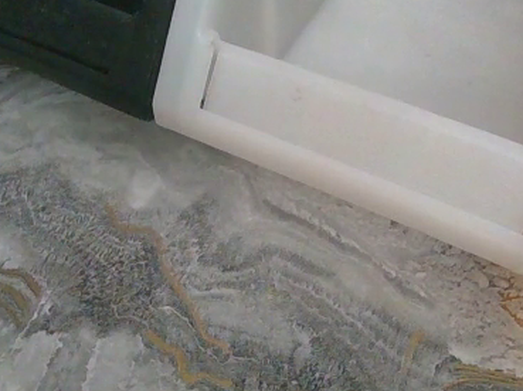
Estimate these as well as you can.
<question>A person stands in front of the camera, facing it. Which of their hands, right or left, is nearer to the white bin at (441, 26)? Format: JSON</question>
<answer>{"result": "left"}</answer>
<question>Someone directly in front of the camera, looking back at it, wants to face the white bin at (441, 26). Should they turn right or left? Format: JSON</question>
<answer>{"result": "left"}</answer>
